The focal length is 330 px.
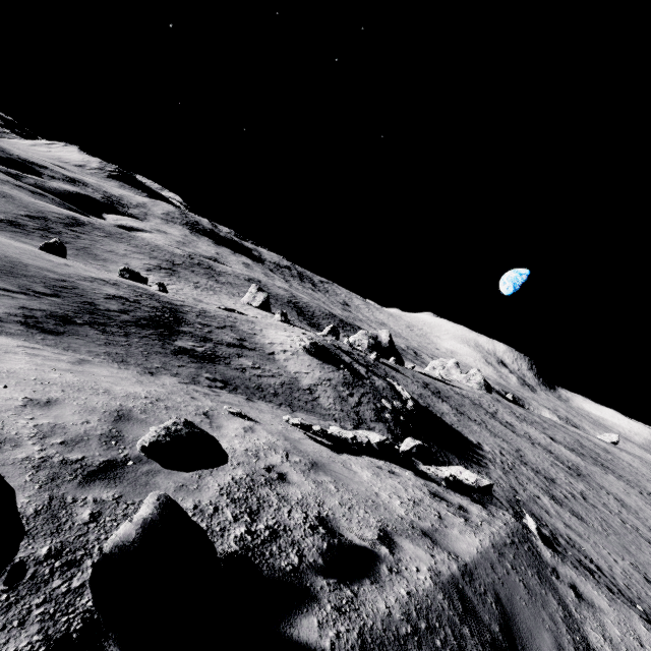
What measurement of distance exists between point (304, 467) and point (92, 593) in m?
4.81

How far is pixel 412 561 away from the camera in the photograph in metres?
4.72

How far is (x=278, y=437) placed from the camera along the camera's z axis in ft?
27.3

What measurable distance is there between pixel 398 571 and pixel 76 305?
1605 cm

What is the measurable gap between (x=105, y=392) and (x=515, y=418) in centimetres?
8146

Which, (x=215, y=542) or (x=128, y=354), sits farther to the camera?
(x=128, y=354)

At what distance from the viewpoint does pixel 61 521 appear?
320 cm

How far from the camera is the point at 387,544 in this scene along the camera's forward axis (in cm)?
495

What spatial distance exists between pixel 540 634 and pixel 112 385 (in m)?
8.86

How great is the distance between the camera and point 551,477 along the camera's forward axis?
121 ft

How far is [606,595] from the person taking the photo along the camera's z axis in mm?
6160

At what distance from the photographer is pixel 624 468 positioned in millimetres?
74438

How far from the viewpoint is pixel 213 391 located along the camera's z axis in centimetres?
1184

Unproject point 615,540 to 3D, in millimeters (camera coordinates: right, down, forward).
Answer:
(23908, 17711, 26797)

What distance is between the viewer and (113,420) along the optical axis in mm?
5590

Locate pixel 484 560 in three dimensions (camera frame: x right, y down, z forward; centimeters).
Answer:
(269, 397, 549)

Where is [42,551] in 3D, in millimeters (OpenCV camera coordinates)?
(-2451, 1958, 2816)

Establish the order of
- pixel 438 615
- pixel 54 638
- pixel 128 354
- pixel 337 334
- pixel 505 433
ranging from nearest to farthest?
1. pixel 54 638
2. pixel 438 615
3. pixel 128 354
4. pixel 505 433
5. pixel 337 334

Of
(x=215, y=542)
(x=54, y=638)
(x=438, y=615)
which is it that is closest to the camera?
(x=54, y=638)

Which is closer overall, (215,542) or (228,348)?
(215,542)

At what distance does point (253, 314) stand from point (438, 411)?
3053 cm

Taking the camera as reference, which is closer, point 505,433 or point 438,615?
point 438,615

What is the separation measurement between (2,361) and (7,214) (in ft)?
208
